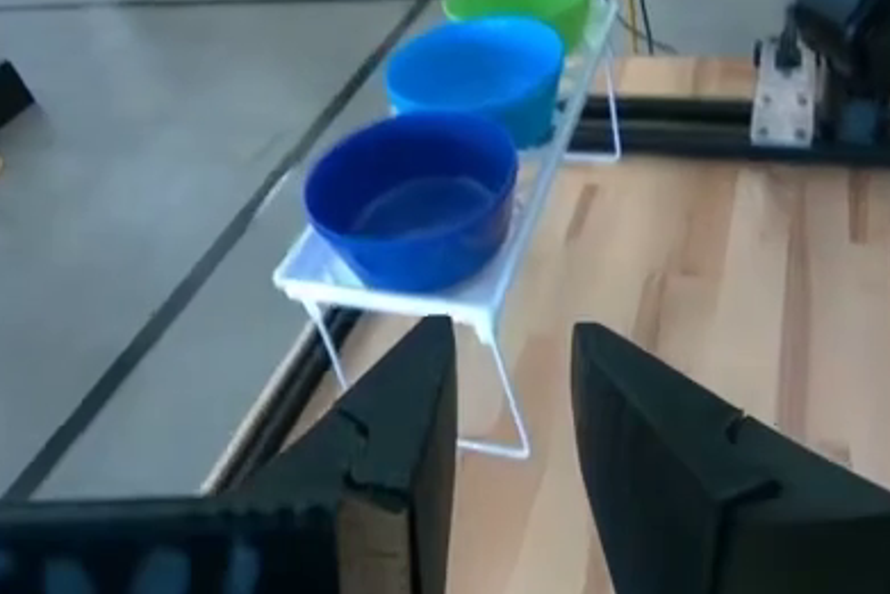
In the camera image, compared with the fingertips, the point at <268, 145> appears higher.
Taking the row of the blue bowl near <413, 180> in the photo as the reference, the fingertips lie below it.
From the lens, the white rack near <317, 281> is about 41 centimeters away.
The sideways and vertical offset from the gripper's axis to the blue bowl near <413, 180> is 4 centimeters left and 8 centimeters down.
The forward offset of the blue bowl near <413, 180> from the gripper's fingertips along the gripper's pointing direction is 34 centimeters.
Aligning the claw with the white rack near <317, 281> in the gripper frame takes 9 centimeters left and 12 centimeters down.
